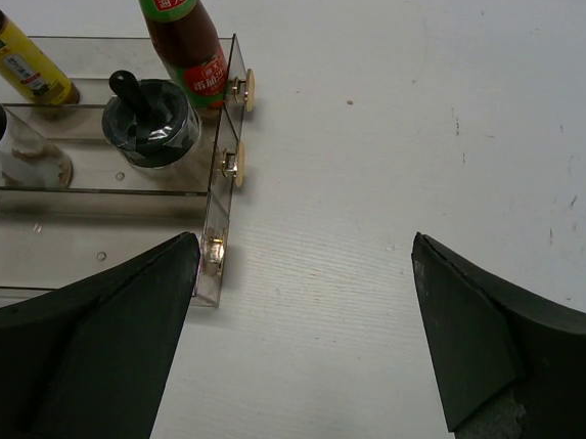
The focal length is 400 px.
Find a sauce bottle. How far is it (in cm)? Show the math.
Position in the image: (181, 29)
Edges: (149, 34), (207, 14)
Span in pixels = sqrt((207 - 149)**2 + (34 - 14)**2) = 61 px
Real span ~ 4.7 cm
Depth = focal length * real span / span in pixels = 400 * 4.7 / 61 = 30.8 cm
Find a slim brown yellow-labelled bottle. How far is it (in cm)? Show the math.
Position in the image: (25, 66)
Edges: (8, 82), (40, 50)
Span in pixels = sqrt((40 - 8)**2 + (82 - 50)**2) = 45 px
Real span ~ 4.0 cm
Depth = focal length * real span / span in pixels = 400 * 4.0 / 45 = 35.6 cm
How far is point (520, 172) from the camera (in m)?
0.382
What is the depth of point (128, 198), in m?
0.321
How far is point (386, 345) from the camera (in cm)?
32.4
